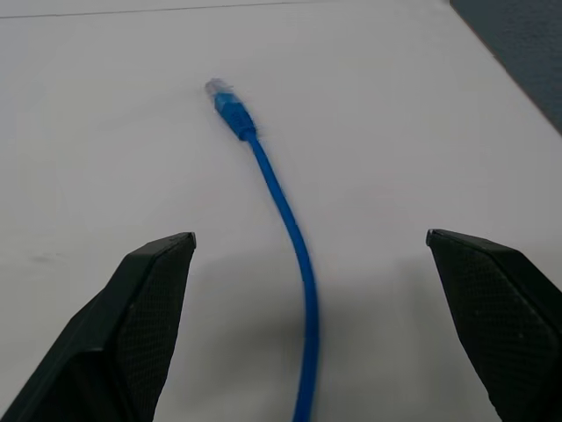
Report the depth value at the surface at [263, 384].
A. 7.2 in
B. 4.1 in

B

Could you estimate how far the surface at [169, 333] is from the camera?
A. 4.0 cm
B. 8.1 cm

B

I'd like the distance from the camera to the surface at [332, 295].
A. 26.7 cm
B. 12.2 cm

B

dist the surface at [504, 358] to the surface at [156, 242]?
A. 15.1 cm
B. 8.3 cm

B

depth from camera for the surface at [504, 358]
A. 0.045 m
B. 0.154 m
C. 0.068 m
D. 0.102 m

C

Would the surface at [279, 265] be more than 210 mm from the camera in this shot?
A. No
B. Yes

A

